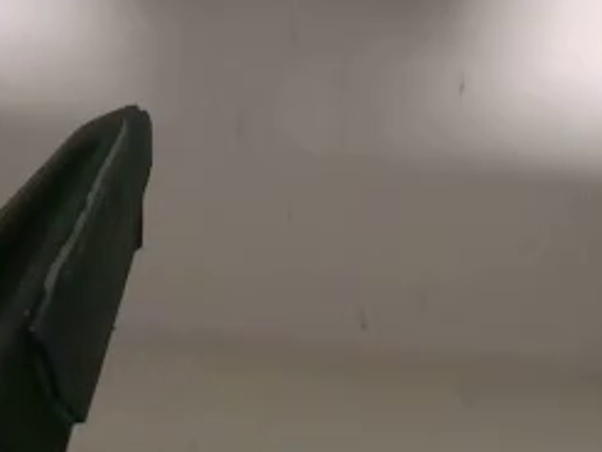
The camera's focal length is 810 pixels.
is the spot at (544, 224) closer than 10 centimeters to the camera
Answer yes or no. No
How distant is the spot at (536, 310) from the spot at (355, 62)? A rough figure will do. As the crow flies, the spot at (355, 62) to the spot at (536, 310) is 10 centimeters.
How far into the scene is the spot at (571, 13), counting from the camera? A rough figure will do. Along the camera's viewing axis, the spot at (571, 13) is 25 centimeters out.
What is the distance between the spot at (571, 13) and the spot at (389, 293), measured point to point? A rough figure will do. The actual distance between the spot at (571, 13) and the spot at (389, 293) is close to 11 centimeters.
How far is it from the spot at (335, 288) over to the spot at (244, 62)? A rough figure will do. The vector from the spot at (335, 288) to the spot at (244, 62) has a length of 8 centimeters.
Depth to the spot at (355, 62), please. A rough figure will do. As far as I can tell, the spot at (355, 62) is 25 centimeters from the camera.
